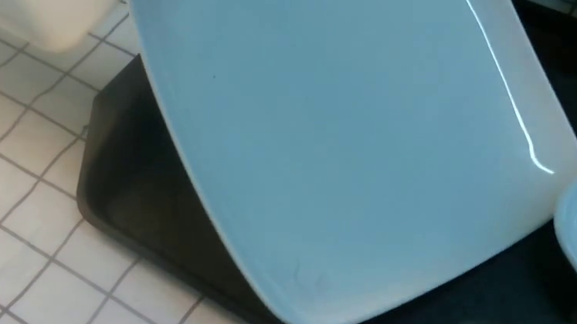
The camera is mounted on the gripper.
how far away is point (302, 259) from the camera in this shot
A) 14.9 in B) 7.1 in C) 3.4 in
A
Compute the norm of the vector from point (302, 259) to point (246, 237).
A) 5.8 in B) 2.9 in C) 1.4 in
C
what is distance of point (246, 237) to the camera
A) 22.4 in B) 14.3 in
B
Find the depth of point (394, 151).
A) 9.6 in B) 15.9 in C) 5.8 in
B
